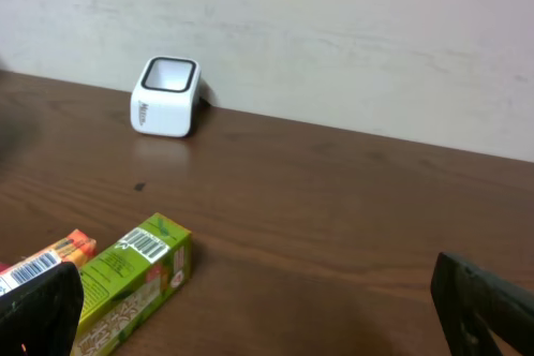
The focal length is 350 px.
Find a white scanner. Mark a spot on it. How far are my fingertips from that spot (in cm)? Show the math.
Where the fingertips would meet: at (249, 289), depth ≈ 9.5 cm
White scanner: at (165, 89), depth ≈ 48.7 cm
Ahead = object depth - fingertip depth = 48.7 - 9.5 = 39.2 cm
Right of the fingertips ≈ -11.8 cm
Down from the fingertips ≈ -13.6 cm
Distance = sqrt(ahead^2 + right^2 + down^2) = sqrt(39.2^2 + (-11.8)^2 + (-13.6)^2) = 43.1 cm
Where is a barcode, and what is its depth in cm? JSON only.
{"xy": [36, 264], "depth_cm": 22.5}
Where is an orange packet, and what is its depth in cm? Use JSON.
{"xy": [73, 249], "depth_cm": 24.1}
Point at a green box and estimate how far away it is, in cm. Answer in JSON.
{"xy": [135, 275], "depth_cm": 22.1}
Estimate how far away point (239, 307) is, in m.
0.276
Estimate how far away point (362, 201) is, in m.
0.415
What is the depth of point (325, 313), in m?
0.278
